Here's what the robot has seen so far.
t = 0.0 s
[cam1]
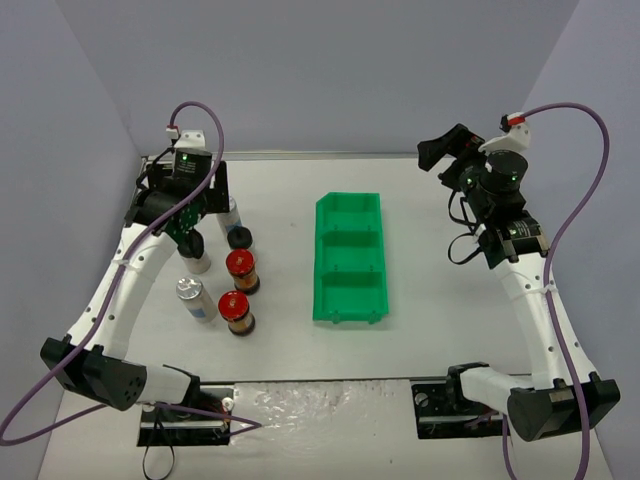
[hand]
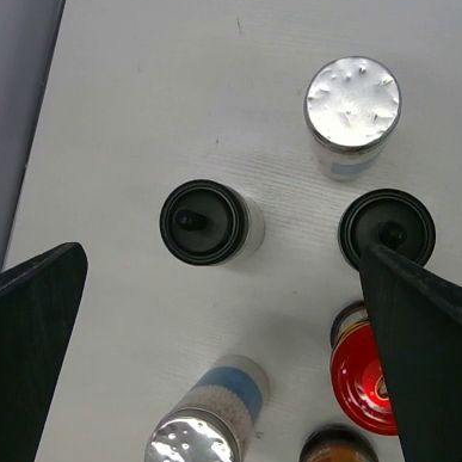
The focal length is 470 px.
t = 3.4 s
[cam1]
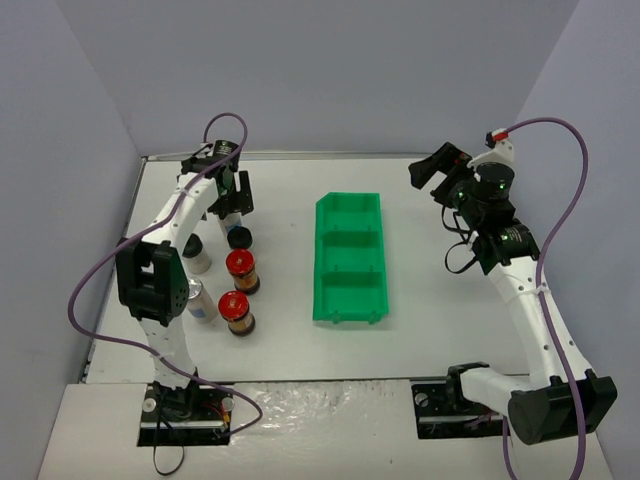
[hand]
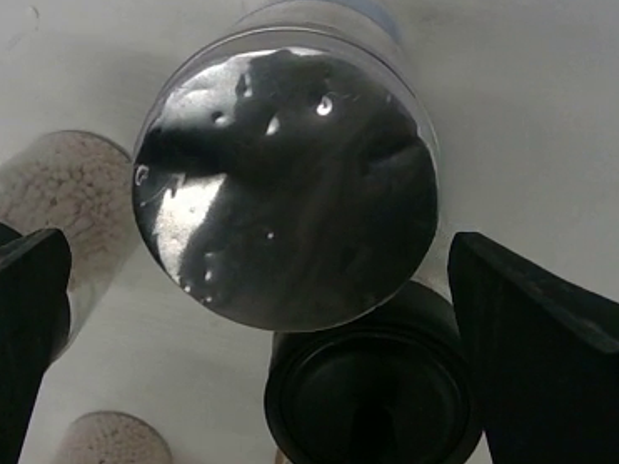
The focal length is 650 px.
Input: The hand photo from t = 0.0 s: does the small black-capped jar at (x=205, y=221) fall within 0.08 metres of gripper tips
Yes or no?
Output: No.
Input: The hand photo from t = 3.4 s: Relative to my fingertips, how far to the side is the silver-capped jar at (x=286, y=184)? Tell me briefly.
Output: Just about 0.006 metres right.
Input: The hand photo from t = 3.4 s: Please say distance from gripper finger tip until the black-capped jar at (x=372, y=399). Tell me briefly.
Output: 0.062 metres away.
